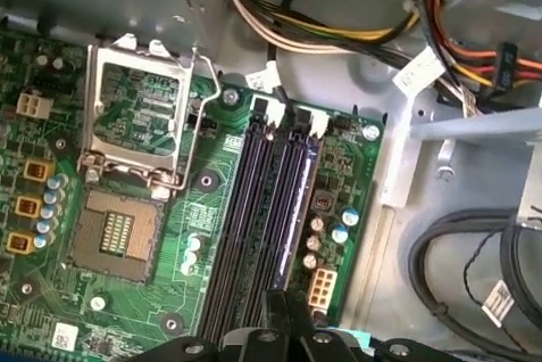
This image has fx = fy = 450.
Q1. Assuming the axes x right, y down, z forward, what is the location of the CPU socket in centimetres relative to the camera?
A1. [-6.9, 3.2, 22.4]

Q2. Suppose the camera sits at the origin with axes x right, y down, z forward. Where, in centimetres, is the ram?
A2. [1.9, 1.7, 21.0]

